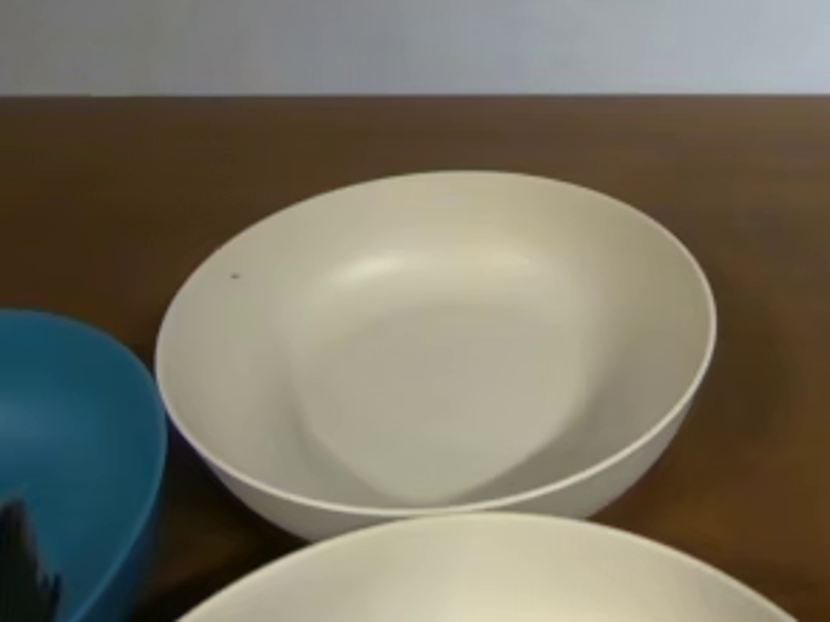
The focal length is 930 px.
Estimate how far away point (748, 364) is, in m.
0.379
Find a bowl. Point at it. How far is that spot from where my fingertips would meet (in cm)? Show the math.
Where the fingertips would meet: pixel (489, 544), depth ≈ 9.5 cm
Bowl: pixel (442, 333), depth ≈ 40.0 cm
Forward = object depth - fingertip depth = 40.0 - 9.5 = 30.5 cm
Right of the fingertips ≈ -2.3 cm
Down from the fingertips ≈ 1.6 cm
Total distance = √(forward² + right² + down²) = √(30.5² + (-2.3)² + 1.6²) = 30.6 cm
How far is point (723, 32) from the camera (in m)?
0.596
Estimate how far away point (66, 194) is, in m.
0.540
